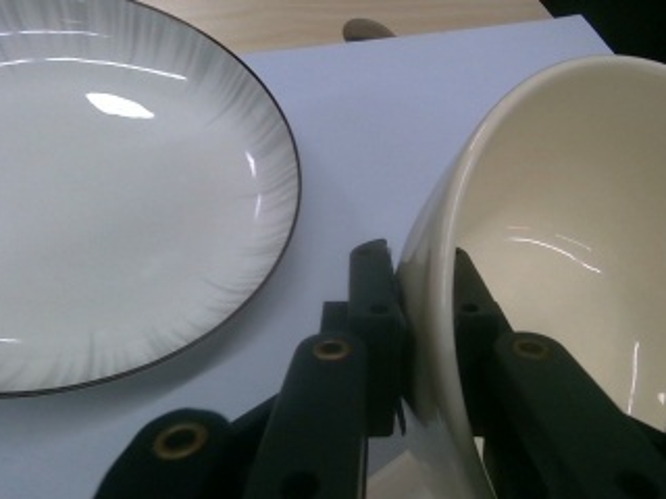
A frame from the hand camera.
How far into the scene is pixel column 346, row 117, counting from the camera?
The camera is 26.6 cm from pixel column 346, row 117.

Tell me which of pixel column 608, row 80 and the bowl at column 627, row 258 is more distant from the lens.
Farther: the bowl at column 627, row 258

Would you say pixel column 196, row 354 lies more than 8 cm from where the camera is? Yes or no?
yes

Which is farther from the spot the photo was taken from, pixel column 527, row 344 or pixel column 182, row 283?
Pixel column 182, row 283, by depth.

Distance of pixel column 581, row 173 from the lens?
It's 11.7 cm away.

Quick one: depth of pixel column 329, row 34?
It's roughly 32.7 cm from the lens.

If you measured straight from the bowl at column 627, row 258 to pixel column 196, row 354 with a ruler, what would you get?
Close to 15.7 cm.

How far would I have to move to get from pixel column 346, row 117 to pixel column 608, row 80 in a straight line?
Close to 18.5 cm.

